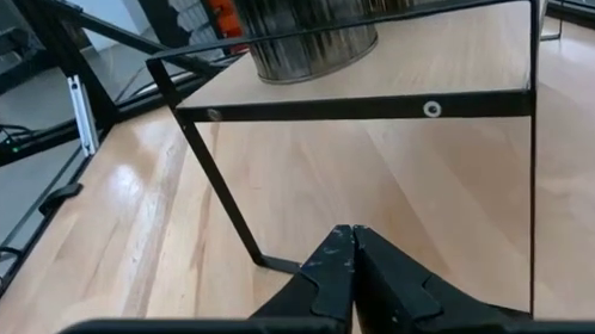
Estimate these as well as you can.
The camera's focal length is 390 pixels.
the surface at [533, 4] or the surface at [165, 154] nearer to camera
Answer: The surface at [533, 4]
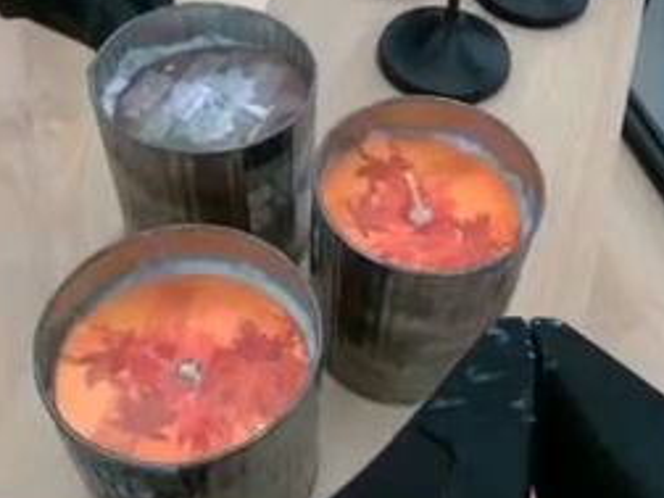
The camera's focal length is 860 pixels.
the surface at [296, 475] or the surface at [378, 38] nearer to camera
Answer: The surface at [296, 475]
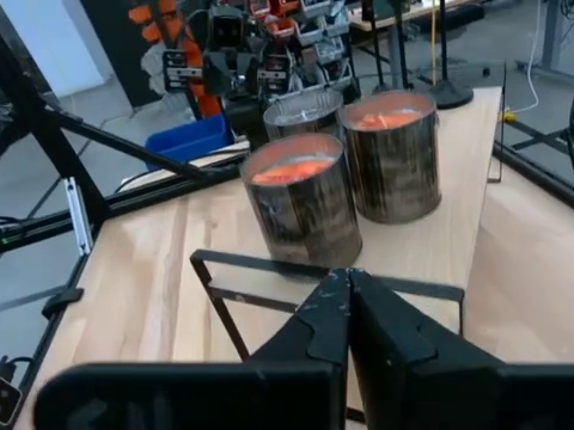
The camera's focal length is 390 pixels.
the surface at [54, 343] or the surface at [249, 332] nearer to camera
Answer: The surface at [249, 332]
